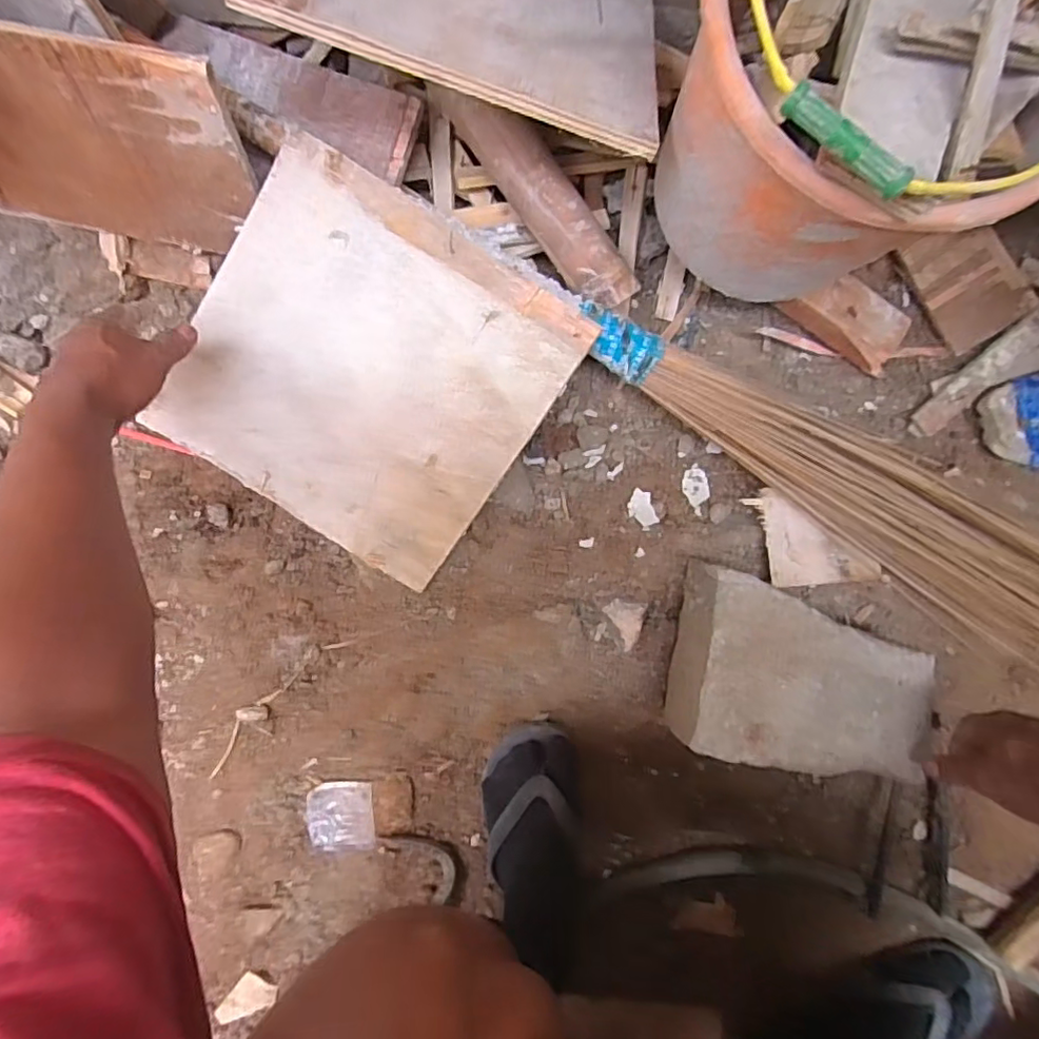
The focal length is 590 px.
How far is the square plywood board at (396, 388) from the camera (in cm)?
56.5
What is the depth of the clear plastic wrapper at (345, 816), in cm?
64.2
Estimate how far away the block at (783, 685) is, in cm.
56.7
